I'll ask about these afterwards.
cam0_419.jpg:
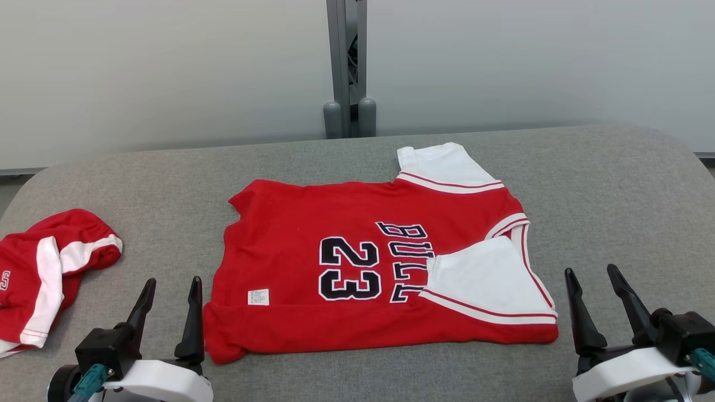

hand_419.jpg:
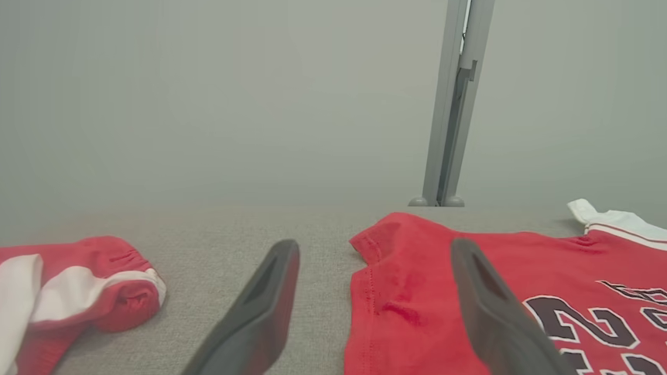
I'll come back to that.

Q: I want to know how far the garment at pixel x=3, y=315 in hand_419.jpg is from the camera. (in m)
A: about 0.228 m
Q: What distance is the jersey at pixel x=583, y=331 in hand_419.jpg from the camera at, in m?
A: about 0.244 m
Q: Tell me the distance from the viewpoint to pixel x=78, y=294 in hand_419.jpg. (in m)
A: about 0.251 m
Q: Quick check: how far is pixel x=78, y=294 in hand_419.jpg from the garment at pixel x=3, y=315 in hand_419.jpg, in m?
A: about 0.037 m
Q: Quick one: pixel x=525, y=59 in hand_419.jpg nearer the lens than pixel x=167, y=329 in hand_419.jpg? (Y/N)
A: N
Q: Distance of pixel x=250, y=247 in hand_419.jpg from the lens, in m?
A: about 0.366 m
